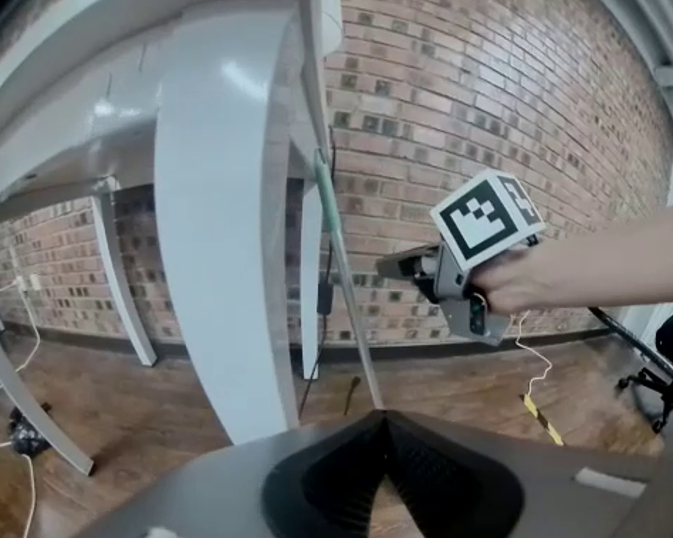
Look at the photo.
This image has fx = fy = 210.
[request] What's the z-distance of pixel 450,132 from the camera, in m?
[reply] Along the camera's viewing axis, pixel 450,132 is 0.59 m out.
[request] How much more depth does pixel 483,307 have than pixel 486,210, in m?
[reply] The extra depth of pixel 483,307 over pixel 486,210 is 0.04 m.
[request] distance camera pixel 572,344
(Unit: m)
[reply] The distance between the lens and pixel 572,344 is 0.92 m.
